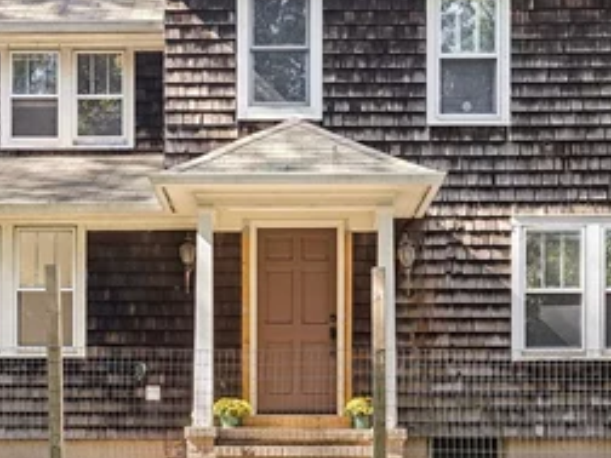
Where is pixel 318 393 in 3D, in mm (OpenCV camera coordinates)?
(142, 1873, 10932)

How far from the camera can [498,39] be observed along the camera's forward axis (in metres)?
11.2

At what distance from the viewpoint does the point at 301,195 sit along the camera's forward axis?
32.6 ft

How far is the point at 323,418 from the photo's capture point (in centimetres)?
1055

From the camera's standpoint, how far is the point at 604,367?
434 inches

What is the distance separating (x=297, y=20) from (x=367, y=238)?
262cm

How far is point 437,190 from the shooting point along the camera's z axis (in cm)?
1091

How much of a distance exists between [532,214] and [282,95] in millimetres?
3146

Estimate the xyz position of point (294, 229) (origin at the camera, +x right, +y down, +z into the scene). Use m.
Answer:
(-0.13, 0.01, 11.04)

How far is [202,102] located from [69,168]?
6.48 feet

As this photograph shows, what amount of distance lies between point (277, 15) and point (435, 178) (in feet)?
9.69

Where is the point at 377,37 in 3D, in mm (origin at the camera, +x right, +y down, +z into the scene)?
(799, -2167, 11173)

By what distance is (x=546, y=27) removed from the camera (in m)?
11.2

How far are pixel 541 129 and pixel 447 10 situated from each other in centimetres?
173

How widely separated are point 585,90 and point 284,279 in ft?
13.2

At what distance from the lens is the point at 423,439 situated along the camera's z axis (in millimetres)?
10849

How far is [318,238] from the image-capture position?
1110 cm

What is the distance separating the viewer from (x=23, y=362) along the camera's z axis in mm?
11222
